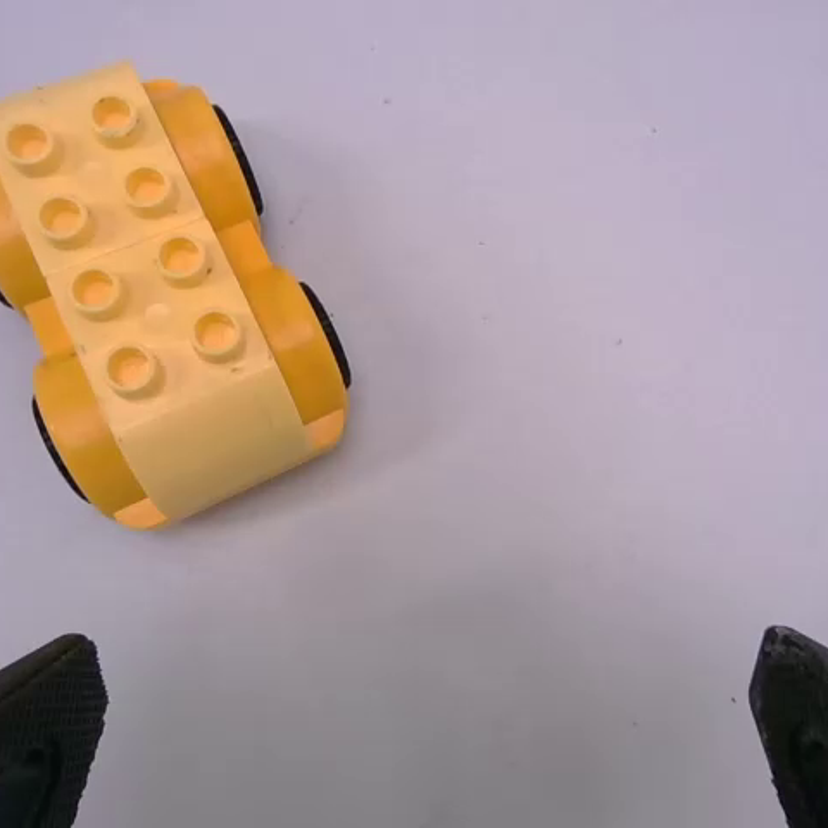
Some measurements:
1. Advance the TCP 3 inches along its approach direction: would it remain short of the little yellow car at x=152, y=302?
no
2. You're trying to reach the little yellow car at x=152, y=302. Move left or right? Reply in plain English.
Going by the photo, left.
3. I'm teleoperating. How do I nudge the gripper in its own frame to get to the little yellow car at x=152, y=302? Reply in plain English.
Move 2.0 inches to the left, 1.5 inches up and 2.0 inches forward.
